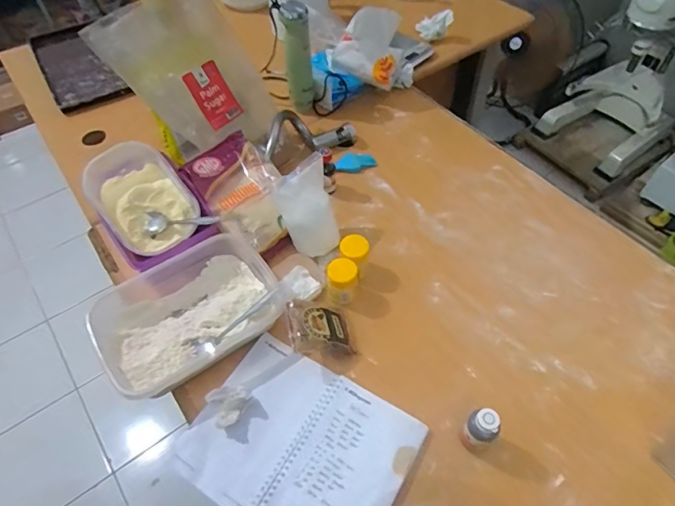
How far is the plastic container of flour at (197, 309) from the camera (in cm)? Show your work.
Opposite edges: (101, 362), (268, 267)
Physical span ≈ 28.3 cm
Span in the image = √((268 - 101)² + (362 - 267)²) = 192 px
Focal length ≈ 460 px
Depth = focal length · physical span / span in the image = 460 · 28.3 / 192 = 67.8 cm
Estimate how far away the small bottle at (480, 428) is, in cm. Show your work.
Opposite edges: (480, 408), (480, 447)
Physical span ≈ 4.7 cm
Span in the image = 447 - 408 = 39 px
Depth = focal length · physical span / span in the image = 460 · 4.7 / 39 = 55.4 cm
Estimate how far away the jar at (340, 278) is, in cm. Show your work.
Opposite edges: (341, 257), (341, 305)
Physical span ≈ 7.3 cm
Span in the image = 305 - 257 = 48 px
Depth = focal length · physical span / span in the image = 460 · 7.3 / 48 = 70.0 cm
